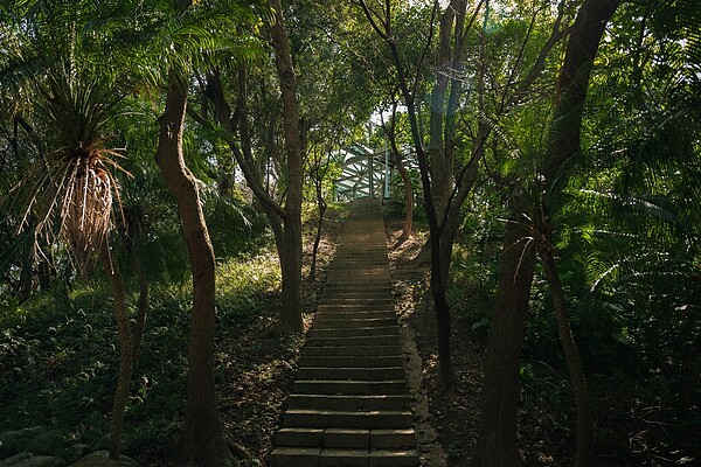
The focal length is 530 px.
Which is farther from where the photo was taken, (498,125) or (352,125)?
(352,125)

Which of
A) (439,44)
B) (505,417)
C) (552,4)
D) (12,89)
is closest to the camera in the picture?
(12,89)

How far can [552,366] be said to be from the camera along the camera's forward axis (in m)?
8.19

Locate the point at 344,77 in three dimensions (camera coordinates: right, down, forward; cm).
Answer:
(-18, -425, 1448)

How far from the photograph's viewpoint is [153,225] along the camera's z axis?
8102 millimetres

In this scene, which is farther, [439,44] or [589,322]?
[439,44]

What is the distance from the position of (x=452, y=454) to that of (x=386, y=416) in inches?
47.6

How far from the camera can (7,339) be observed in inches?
388

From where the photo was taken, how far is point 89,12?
16.8ft

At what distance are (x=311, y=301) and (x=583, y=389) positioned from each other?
7.84 metres

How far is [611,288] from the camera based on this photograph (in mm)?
7113

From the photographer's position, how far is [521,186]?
5.10 meters

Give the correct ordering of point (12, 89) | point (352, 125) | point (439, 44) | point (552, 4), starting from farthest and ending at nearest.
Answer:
1. point (352, 125)
2. point (439, 44)
3. point (552, 4)
4. point (12, 89)

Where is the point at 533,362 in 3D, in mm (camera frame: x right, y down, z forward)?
(2791, 1970, 8102)

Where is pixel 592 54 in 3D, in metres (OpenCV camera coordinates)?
(2.49, -1.84, 5.46)

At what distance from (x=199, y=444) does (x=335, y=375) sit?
10.0 ft

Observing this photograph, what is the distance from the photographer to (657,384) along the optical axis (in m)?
6.77

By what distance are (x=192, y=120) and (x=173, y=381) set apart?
450 centimetres

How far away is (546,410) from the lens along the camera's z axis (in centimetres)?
690

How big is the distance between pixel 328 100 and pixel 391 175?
43.3 ft

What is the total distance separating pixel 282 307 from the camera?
33.0 ft

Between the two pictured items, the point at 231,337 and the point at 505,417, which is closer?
the point at 505,417

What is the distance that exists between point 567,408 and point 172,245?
617 centimetres
